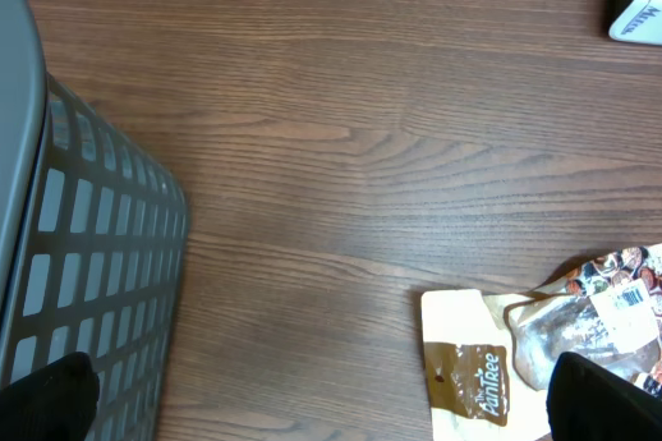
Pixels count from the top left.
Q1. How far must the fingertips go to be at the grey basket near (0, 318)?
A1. It measures 11.6 centimetres.

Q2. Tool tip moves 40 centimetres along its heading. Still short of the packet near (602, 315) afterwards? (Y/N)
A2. N

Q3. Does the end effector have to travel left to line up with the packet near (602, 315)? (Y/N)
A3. N

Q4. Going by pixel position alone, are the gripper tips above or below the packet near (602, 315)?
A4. The gripper tips appear below the packet near (602, 315) in the image.

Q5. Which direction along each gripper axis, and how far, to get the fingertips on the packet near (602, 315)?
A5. Move the gripper 24.4 centimetres right, 13.5 centimetres down and 19.9 centimetres forward.

